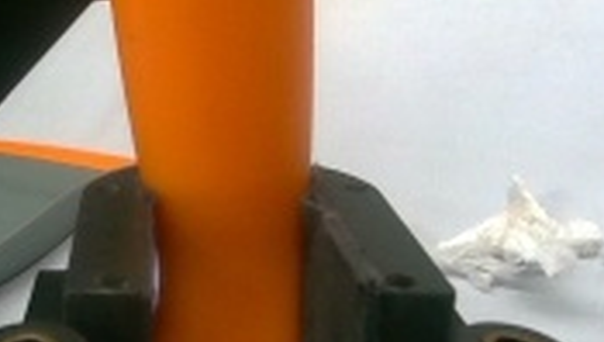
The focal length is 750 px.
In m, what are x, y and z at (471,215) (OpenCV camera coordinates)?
(0.060, 0.017, 0.289)

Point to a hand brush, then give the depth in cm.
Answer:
(212,36), 8.6 cm

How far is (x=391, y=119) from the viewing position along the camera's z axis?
34.9cm

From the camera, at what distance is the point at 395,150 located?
13.11 inches

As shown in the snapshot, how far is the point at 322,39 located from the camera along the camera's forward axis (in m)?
0.426

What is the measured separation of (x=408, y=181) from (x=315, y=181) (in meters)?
0.216

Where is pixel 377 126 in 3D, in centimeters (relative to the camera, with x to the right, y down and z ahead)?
(3.2, -2.0, 35.0)

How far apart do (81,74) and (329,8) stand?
20.0cm

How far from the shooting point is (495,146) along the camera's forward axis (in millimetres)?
311

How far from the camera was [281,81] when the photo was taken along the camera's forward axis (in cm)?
9.1

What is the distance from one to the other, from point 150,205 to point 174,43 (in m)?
0.020

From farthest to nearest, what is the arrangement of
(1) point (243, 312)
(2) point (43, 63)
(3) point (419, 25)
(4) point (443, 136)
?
1. (2) point (43, 63)
2. (3) point (419, 25)
3. (4) point (443, 136)
4. (1) point (243, 312)

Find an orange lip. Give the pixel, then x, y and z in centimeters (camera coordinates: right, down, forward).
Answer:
(60, 153), at (-15.3, -1.1, 46.0)

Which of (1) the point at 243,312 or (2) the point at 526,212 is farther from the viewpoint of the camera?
(2) the point at 526,212

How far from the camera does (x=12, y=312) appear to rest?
36.8 centimetres

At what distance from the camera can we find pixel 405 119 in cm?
34.5

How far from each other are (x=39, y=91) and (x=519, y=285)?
0.407 m

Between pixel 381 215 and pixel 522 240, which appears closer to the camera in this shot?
pixel 381 215

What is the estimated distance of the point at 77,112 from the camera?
0.498 m
